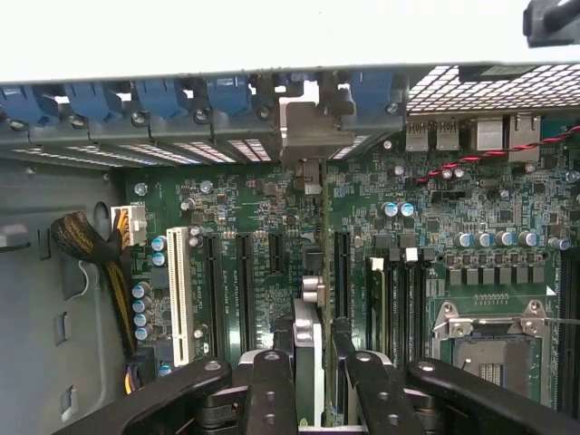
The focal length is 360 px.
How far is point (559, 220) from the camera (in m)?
0.223
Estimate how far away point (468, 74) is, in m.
0.091
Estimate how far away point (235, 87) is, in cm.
9.9
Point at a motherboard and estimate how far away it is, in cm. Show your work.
Pixel: (441, 263)
Edges: (133, 264), (560, 271)
Size in the image = √((560 - 133)² + (271 - 264)²) = 427 px
Real size ≈ 27.4 cm
Depth = focal length · real size / size in the image = 360 · 27.4 / 427 = 23.1 cm
